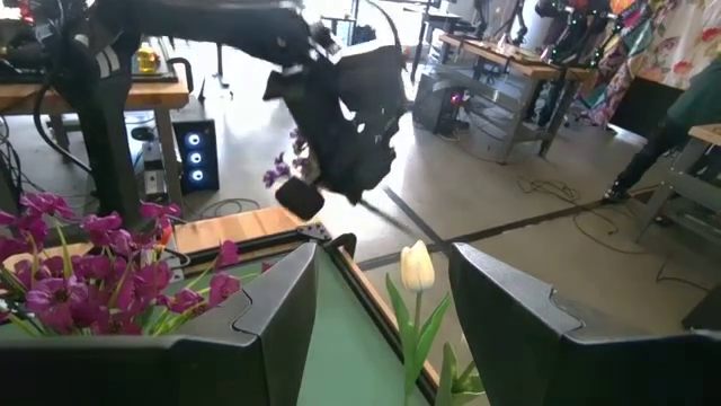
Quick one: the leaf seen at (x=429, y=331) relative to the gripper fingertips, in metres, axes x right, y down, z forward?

(0.060, 0.113, 0.257)

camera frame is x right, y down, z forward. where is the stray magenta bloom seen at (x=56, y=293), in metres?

(-0.202, 0.063, 0.242)

